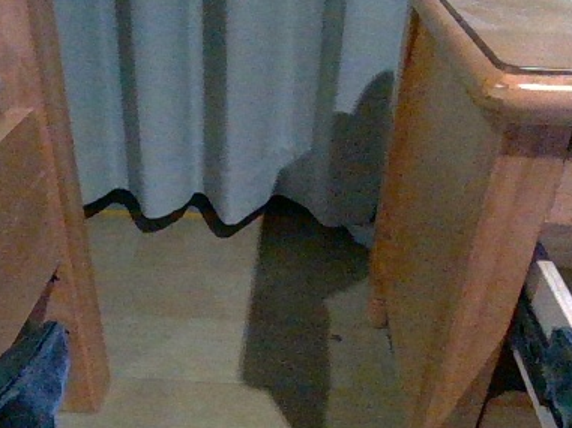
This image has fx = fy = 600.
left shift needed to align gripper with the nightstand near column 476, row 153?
No
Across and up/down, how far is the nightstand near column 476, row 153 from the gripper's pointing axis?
Right by 5.1 inches and down by 3.1 inches
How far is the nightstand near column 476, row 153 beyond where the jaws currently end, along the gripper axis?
10.3 inches
